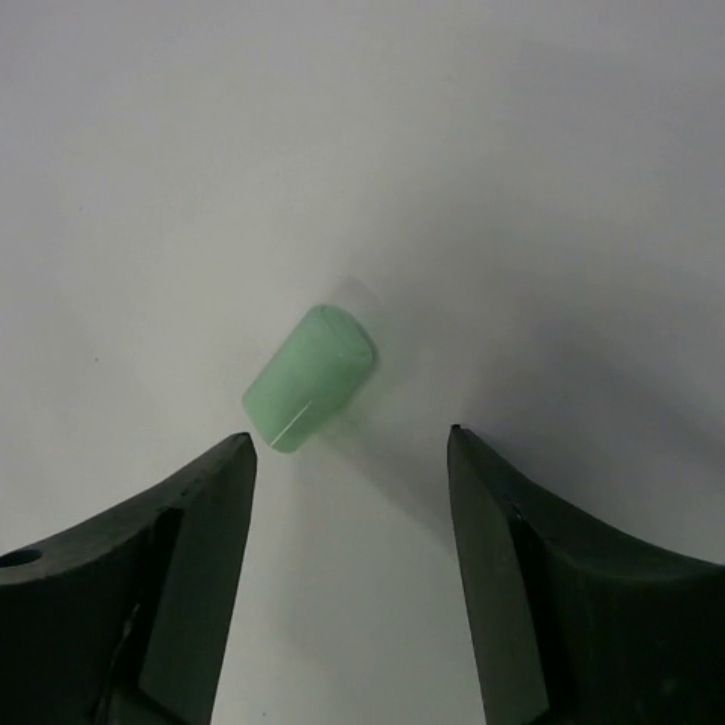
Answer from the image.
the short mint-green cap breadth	2.6 cm.
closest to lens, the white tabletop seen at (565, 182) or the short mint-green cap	The white tabletop.
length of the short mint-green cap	4.4 cm.
